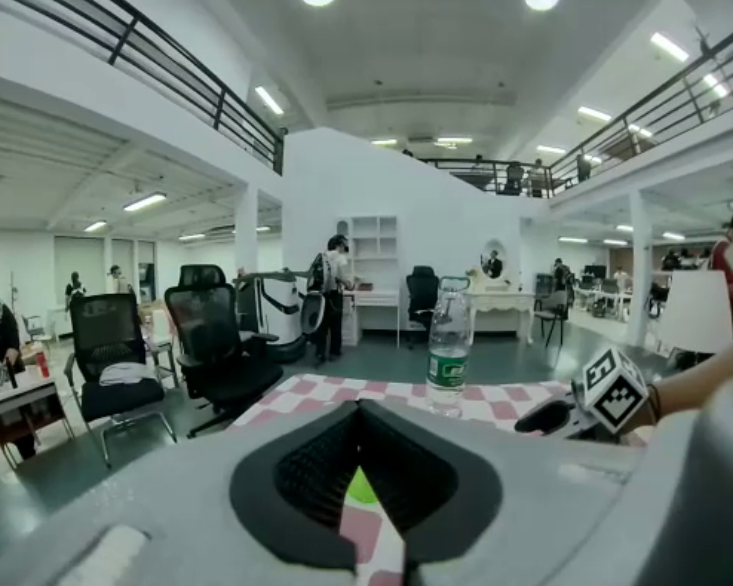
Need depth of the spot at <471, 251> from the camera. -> 328.1cm, roughly.
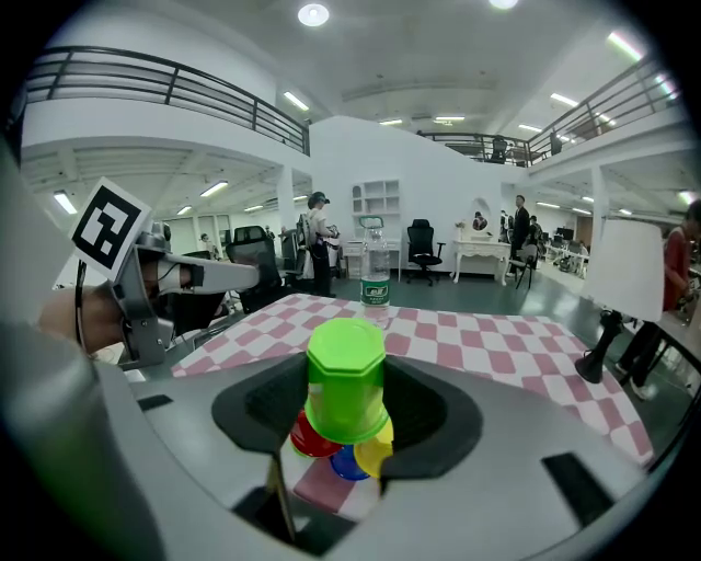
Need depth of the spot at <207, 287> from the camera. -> 13.1cm, roughly.
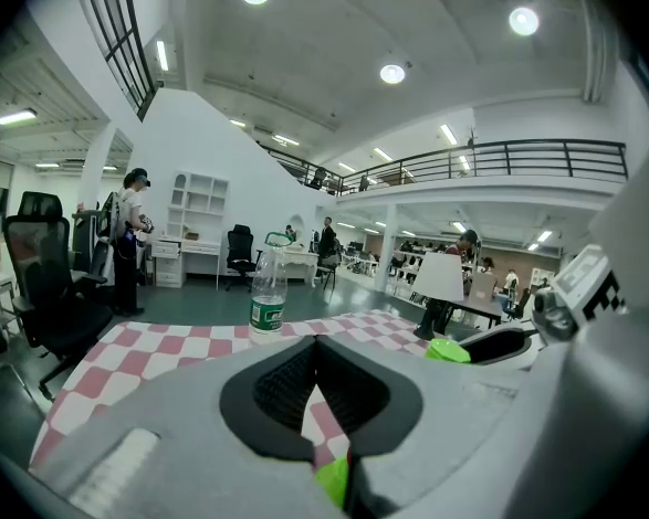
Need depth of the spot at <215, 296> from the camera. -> 223.9cm, roughly.
